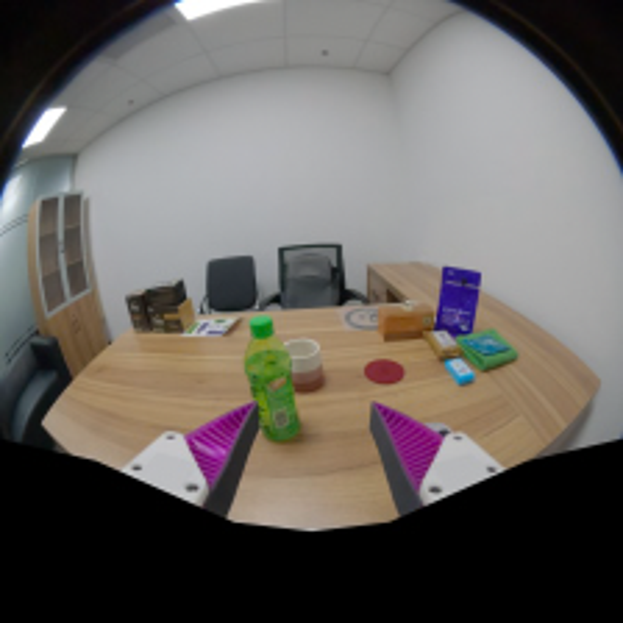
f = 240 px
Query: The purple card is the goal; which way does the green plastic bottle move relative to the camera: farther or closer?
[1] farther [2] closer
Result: 1
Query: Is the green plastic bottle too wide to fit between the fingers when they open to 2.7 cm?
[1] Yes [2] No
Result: 1
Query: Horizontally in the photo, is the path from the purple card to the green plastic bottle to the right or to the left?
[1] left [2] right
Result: 1
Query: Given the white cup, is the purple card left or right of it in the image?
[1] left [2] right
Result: 2
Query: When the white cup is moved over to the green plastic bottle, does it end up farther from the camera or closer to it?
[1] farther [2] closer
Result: 2
